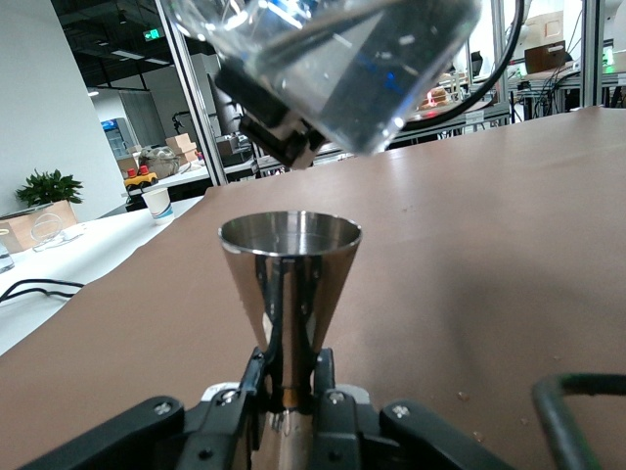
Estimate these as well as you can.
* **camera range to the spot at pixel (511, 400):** 234 mm
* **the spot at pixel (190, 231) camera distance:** 812 mm
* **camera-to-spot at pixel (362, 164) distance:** 1107 mm
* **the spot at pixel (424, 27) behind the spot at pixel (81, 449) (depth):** 69 mm
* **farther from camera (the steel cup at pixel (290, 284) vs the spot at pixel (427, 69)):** The spot at pixel (427, 69)
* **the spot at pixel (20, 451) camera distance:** 292 mm
